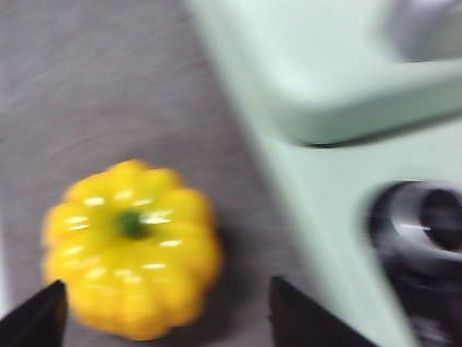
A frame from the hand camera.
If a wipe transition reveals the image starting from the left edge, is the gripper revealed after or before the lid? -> before
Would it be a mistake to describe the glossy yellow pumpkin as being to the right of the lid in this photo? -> yes
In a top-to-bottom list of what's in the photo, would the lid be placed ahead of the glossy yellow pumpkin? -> yes
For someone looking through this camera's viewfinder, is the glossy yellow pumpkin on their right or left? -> left
